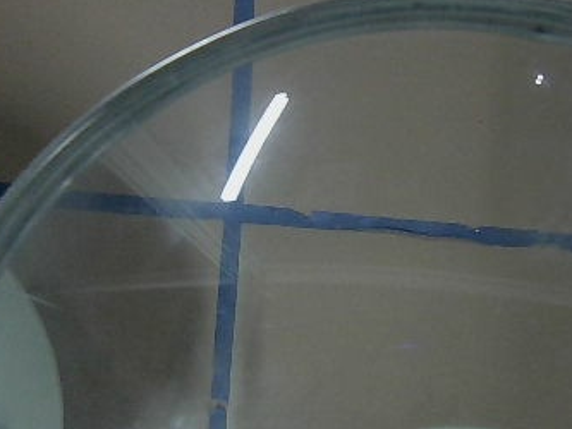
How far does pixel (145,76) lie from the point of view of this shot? I'd say 17.9 cm.
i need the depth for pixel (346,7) Estimated at 17.3 cm.
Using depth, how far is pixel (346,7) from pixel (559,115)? Looks like 26.4 cm.
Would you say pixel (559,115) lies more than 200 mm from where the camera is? yes
